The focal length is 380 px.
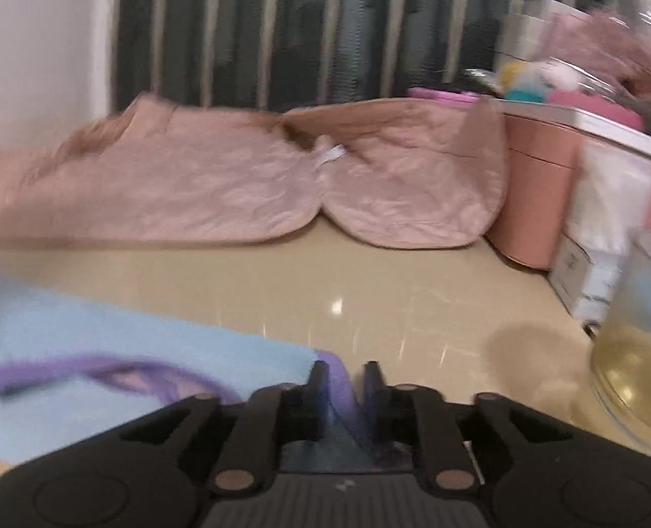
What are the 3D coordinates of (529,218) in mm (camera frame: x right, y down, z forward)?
(171, -40, 280)

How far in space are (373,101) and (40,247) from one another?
0.47 m

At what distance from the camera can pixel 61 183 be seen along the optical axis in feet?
1.40

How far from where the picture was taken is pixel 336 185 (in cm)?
40.9

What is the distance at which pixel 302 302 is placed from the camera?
23.8cm

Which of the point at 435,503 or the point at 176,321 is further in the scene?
the point at 176,321

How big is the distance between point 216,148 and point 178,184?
0.20 meters

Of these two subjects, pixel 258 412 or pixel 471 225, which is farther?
pixel 471 225

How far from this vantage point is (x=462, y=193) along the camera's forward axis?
14.40 inches

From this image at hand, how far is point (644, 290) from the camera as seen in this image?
98mm

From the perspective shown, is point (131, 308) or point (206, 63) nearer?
point (131, 308)

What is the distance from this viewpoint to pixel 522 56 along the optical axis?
507mm

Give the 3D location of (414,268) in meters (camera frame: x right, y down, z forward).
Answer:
(0.069, 0.004, 0.286)

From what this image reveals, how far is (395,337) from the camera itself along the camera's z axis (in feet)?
0.69

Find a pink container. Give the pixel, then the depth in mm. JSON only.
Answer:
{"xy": [533, 188], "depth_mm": 271}

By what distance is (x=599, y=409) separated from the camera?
115 millimetres

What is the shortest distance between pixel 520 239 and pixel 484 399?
251mm

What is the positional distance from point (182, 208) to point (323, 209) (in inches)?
5.57
